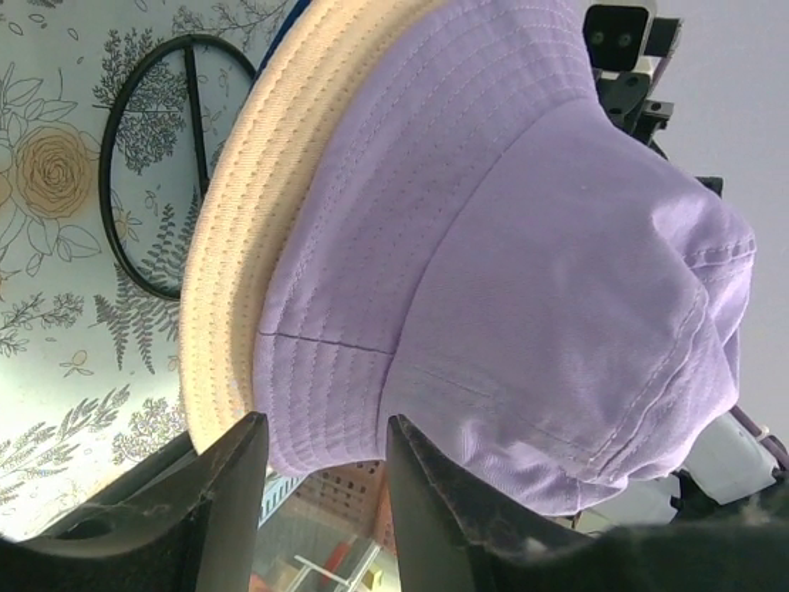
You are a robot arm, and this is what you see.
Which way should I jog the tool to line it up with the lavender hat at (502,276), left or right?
Right.
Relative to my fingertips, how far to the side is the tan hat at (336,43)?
Right by 0.3 cm.
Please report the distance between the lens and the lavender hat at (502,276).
18.1 cm.
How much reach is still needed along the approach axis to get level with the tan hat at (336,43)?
10.2 cm.
